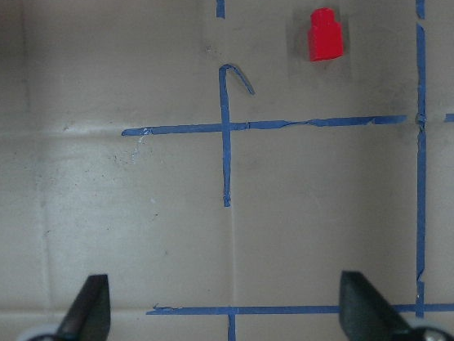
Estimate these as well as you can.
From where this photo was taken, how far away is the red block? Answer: 43.3 cm
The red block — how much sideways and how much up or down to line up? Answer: right 13.7 cm, then up 14.7 cm
